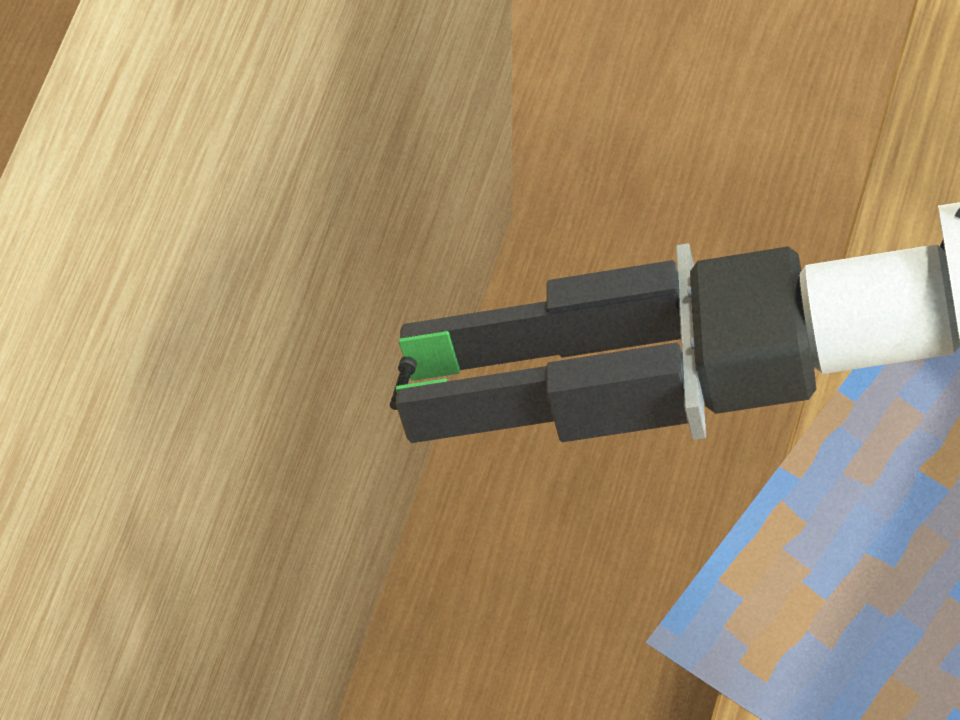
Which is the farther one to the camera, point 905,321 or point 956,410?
point 956,410

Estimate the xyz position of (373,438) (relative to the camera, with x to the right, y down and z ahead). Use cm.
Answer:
(-7.5, 5.5, 201.2)

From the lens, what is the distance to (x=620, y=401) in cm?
119.9

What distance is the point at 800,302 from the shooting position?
1206 mm

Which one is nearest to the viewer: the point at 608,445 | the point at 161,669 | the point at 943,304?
the point at 943,304

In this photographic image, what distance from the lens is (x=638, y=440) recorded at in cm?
227.6

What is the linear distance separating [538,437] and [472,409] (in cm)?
106.3

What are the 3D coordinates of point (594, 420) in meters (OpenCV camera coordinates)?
(0.048, 0.026, 1.206)

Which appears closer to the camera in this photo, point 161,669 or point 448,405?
point 448,405

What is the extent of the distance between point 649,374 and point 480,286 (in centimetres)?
112.0

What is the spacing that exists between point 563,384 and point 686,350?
0.055 m

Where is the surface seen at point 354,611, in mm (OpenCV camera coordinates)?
(-93, 187, 2120)

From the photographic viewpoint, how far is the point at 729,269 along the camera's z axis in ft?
4.030

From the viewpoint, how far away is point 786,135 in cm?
241.0

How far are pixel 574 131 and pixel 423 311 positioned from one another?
0.391 m

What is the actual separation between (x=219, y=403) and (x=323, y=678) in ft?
1.874

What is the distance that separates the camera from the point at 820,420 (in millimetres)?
1574

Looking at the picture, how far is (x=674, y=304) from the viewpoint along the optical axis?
4.048ft

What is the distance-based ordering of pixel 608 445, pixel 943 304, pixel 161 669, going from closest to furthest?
pixel 943 304 < pixel 161 669 < pixel 608 445

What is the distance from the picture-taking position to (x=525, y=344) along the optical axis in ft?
4.102

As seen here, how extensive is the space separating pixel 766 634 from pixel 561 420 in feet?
1.150

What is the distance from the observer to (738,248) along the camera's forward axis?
235.9cm

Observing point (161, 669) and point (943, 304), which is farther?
point (161, 669)
